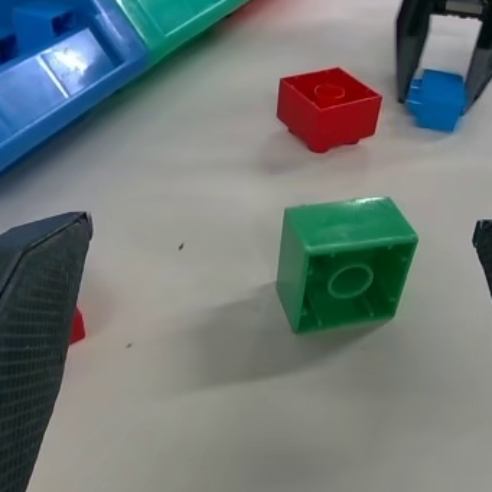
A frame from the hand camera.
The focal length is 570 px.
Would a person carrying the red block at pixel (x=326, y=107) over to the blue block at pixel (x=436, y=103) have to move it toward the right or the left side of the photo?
right

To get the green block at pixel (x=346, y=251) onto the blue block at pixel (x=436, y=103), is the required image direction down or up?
up

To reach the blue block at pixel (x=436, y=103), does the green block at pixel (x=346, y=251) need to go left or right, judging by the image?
right

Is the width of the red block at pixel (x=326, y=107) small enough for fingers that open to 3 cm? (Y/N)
N

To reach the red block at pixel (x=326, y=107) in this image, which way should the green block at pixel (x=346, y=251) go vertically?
up

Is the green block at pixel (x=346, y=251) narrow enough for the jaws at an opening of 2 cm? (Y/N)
N

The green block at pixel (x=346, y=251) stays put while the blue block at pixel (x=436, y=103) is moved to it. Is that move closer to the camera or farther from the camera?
closer

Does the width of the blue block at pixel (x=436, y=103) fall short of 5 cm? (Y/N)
Y

